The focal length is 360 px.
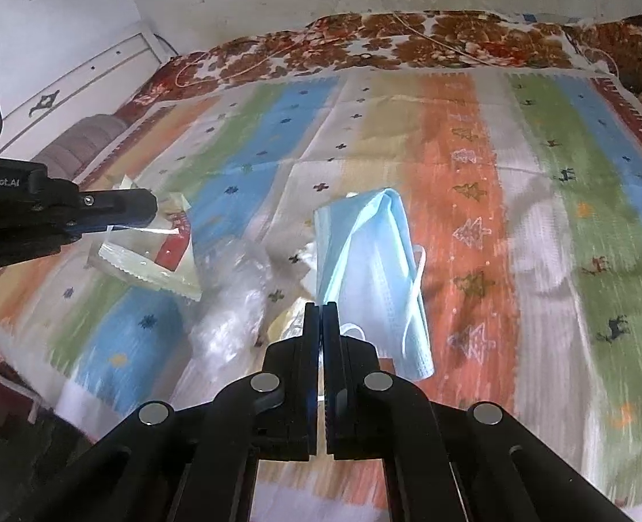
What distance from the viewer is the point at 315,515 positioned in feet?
0.675

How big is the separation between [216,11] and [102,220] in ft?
4.500

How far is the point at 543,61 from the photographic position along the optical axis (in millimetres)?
642

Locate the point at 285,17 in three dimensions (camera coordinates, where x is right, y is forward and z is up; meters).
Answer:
(-0.130, 1.055, 0.873)

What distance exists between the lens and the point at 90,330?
1.228ft

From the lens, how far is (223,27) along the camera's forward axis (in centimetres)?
114.5

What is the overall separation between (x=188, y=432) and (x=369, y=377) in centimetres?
4.5

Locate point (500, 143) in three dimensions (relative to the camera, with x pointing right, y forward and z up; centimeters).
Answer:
(26.8, 45.7, 17.0)

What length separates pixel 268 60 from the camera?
993mm

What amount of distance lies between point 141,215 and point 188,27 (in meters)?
1.456

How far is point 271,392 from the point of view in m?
0.079

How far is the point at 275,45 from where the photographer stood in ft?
3.403

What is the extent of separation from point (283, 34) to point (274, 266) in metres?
1.054

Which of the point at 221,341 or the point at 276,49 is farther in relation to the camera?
the point at 276,49

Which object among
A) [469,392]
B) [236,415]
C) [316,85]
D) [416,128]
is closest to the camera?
[236,415]

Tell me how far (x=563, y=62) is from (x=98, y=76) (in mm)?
1566

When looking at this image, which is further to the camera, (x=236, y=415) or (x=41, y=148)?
(x=41, y=148)

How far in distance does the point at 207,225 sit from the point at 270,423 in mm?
430

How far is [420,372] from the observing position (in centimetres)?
15.4

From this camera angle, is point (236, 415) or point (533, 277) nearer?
point (236, 415)

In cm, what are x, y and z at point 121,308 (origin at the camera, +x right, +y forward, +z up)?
(-24.7, 38.9, -6.4)

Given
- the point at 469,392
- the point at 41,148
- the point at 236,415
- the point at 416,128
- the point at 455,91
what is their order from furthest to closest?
the point at 41,148, the point at 455,91, the point at 416,128, the point at 469,392, the point at 236,415

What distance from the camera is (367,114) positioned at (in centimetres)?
59.5
